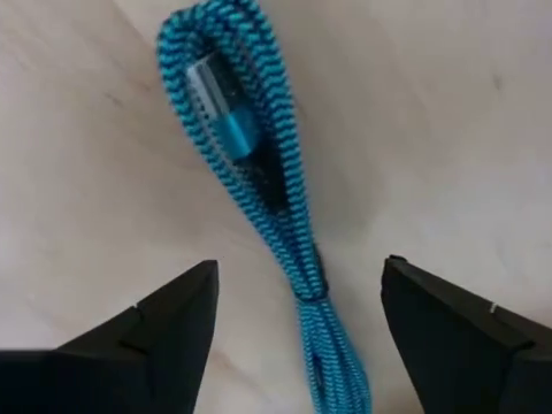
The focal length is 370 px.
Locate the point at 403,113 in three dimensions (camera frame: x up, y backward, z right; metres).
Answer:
(0.027, -0.110, 0.037)

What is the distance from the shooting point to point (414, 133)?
0.372 feet

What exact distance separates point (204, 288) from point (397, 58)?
79mm

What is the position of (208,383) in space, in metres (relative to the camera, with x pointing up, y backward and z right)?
(-0.088, -0.182, -0.034)

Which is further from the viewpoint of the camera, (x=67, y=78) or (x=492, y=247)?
(x=492, y=247)

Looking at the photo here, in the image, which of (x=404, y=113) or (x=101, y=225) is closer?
(x=404, y=113)

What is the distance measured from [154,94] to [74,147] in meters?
0.033

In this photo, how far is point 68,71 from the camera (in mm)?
103

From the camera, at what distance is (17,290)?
0.149 meters

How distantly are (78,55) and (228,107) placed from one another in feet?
0.160

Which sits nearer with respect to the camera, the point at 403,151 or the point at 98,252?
the point at 403,151

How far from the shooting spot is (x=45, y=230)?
133 millimetres

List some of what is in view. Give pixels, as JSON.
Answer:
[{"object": "teal braided cable", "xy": [259, 150]}]

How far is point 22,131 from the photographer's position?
0.113 meters

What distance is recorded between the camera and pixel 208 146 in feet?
0.311

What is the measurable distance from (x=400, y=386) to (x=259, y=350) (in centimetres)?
7.3

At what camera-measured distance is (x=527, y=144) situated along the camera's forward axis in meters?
0.115

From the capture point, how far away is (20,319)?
0.518ft
